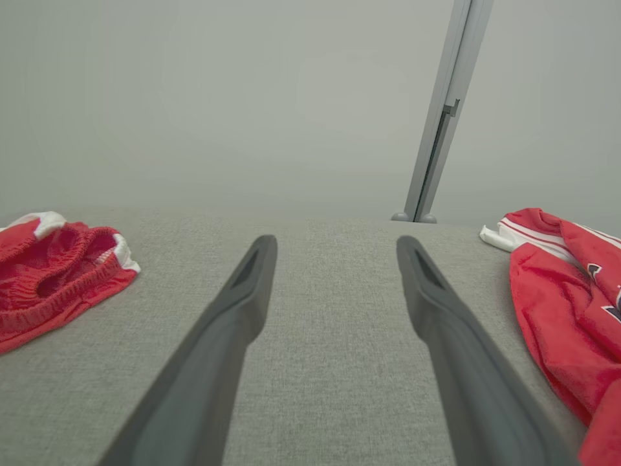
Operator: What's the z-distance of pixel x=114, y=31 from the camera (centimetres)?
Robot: 56.2
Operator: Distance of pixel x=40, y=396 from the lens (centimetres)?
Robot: 19.3
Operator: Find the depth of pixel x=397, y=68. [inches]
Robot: 22.5
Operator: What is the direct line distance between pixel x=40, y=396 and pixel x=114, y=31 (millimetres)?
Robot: 605
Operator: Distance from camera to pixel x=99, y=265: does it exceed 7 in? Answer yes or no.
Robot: Yes.
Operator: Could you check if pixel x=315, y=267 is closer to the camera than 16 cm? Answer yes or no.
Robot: No.
